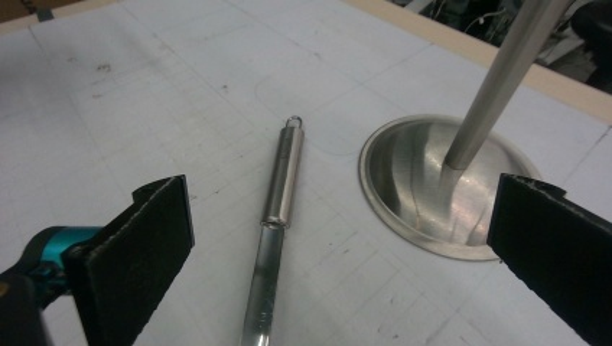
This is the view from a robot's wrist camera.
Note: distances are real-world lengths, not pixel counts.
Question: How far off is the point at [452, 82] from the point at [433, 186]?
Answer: 153mm

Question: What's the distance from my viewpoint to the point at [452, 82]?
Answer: 331mm

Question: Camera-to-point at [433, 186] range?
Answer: 238mm

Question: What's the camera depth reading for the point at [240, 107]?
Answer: 317mm

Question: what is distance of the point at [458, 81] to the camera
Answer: 332mm

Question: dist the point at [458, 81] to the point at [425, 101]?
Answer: 54mm

